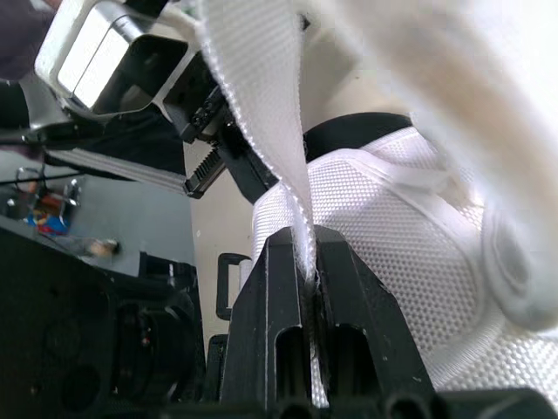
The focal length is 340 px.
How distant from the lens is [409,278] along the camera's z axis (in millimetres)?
91

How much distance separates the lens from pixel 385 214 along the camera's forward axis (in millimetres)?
107

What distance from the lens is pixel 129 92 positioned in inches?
5.54

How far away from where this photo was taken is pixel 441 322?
0.276ft

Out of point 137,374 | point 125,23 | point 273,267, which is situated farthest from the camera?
point 137,374

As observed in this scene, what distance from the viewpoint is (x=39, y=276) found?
0.800ft

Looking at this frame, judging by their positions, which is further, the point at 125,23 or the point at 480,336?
the point at 125,23

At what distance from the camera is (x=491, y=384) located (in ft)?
0.25

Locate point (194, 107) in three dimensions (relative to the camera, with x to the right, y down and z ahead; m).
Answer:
(-0.041, -0.051, 0.164)

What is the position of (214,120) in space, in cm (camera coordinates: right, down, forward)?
(-3.2, -4.6, 16.7)

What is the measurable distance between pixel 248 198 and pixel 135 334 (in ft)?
0.69

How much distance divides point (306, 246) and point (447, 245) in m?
0.04

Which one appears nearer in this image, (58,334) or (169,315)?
(58,334)

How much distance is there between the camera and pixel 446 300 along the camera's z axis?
85mm

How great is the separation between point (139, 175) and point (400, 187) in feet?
2.69

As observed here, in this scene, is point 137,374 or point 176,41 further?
point 137,374

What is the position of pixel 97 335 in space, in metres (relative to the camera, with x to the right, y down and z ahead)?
(-0.145, 0.096, 0.269)

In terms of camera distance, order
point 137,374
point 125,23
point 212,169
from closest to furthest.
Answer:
point 125,23 → point 212,169 → point 137,374

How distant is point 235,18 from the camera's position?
0.06 meters

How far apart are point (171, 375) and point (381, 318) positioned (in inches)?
12.75

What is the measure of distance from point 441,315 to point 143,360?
0.30m

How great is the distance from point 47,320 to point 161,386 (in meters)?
0.13

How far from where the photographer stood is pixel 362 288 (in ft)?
0.22
